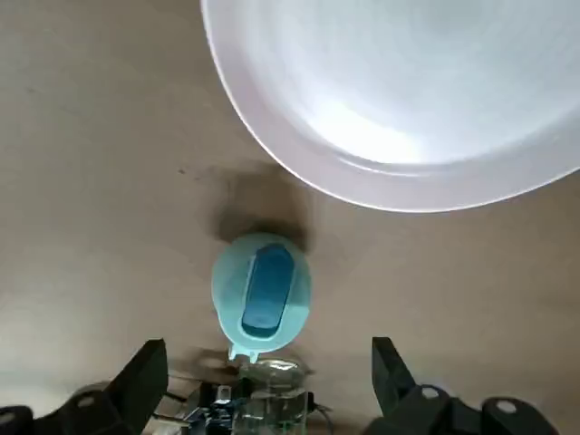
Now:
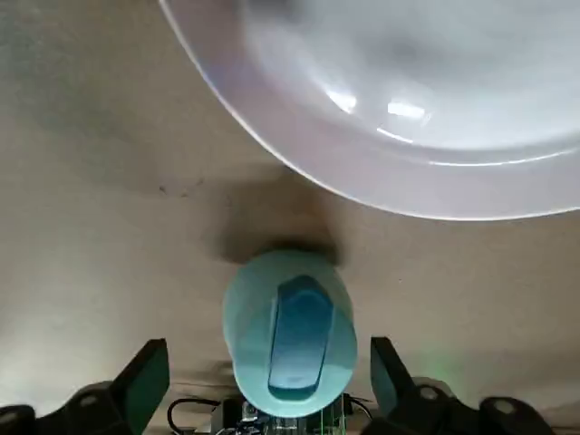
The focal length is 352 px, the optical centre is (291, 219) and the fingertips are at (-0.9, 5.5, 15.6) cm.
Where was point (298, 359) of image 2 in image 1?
[266, 302]
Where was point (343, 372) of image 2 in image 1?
[297, 320]
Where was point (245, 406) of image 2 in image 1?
[219, 390]
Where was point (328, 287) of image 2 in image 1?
[293, 255]
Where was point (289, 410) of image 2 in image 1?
[256, 345]
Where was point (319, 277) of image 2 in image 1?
[287, 247]
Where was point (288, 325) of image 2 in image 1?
[261, 276]
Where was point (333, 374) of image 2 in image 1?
[290, 321]
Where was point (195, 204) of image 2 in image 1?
[203, 186]
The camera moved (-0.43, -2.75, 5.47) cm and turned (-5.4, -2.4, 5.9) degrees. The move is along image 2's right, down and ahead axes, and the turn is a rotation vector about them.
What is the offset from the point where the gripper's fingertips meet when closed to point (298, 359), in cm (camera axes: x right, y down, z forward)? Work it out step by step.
Match in image 1: (266, 302)
Lens distortion: small
Without the rotation = (266, 302) rotated by (5.4, 2.4, -5.9) degrees = (288, 269)
Disparity in y = 269 − 359 = -90 px
Pixels from centre = 269 − 219 = 50 px
Depth = (focal length × move down − pixels from centre × move ahead) / disparity = (352 × (-2.75) − 50 × 5.47) / (-90) = (-968 − 273.5) / (-90) = -1241.5 / (-90) = 13.8 cm
Right of the camera = (x − centre x) × depth / focal length = (298 − 291) × 13.8 / 352 = 0.3 cm
Down from the camera = (y − centre y) × depth / focal length = (359 − 219) × 13.8 / 352 = 5.5 cm
Offset = (right, down, depth) − fingertips = (0.3, 5.5, 13.8) − (-0.9, 5.5, 15.6) = (1.2, 0.0, -1.8) cm
Between the fingers? yes
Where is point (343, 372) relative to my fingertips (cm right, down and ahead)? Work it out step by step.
Match in image 1: (297, 320)
Lens distortion: small
Without the rotation = (297, 320) rotated by (5.4, 2.4, -5.9) degrees = (320, 283)
Disparity in y = 283 − 372 = -89 px
Pixels from centre = 283 − 219 = 64 px
Depth = (focal length × move down − pixels from centre × move ahead) / disparity = (352 × (-2.75) − 64 × 5.47) / (-89) = (-968 − 350.08) / (-89) = -1318.08 / (-89) = 14.8 cm
Right of the camera = (x − centre x) × depth / focal length = (343 − 291) × 14.8 / 352 = 2.2 cm
Down from the camera = (y − centre y) × depth / focal length = (372 − 219) × 14.8 / 352 = 6.4 cm
Offset = (right, down, depth) − fingertips = (2.2, 6.4, 14.8) − (-0.9, 5.5, 15.6) = (3.1, 0.9, -0.8) cm
Between the fingers? maybe
